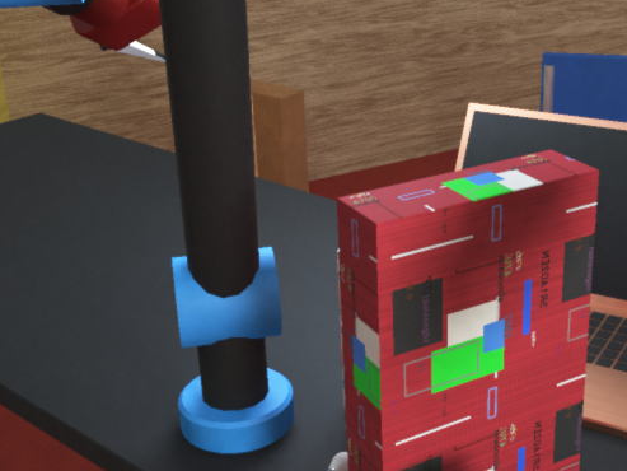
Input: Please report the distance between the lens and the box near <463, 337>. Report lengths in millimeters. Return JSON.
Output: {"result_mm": 758}
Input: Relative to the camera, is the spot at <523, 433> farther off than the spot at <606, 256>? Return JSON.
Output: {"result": false}
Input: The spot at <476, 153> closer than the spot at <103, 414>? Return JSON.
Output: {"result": false}
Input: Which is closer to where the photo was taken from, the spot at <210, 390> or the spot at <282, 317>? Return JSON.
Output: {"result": "spot at <210, 390>"}
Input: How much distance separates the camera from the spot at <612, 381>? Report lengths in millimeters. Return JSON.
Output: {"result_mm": 993}
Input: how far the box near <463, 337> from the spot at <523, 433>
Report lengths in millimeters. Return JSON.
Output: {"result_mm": 126}
